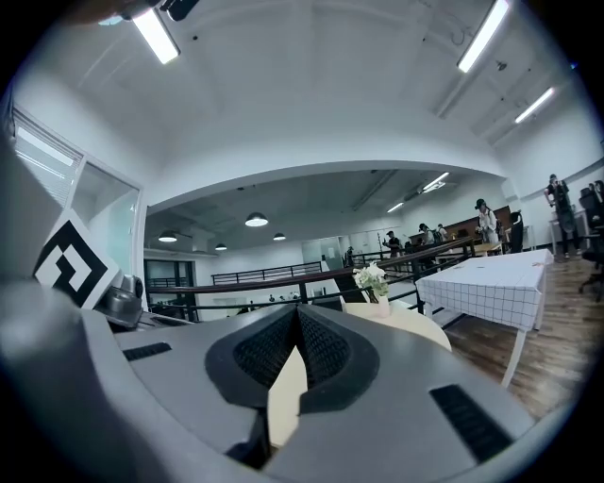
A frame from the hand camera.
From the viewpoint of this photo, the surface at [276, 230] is 5.9 m away.
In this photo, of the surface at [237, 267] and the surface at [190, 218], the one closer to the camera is the surface at [190, 218].
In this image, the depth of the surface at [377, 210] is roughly 5.8 m.
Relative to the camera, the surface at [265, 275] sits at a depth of 6.1 m.
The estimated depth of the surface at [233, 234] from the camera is 5.9 m.
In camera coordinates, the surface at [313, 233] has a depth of 5.7 m.
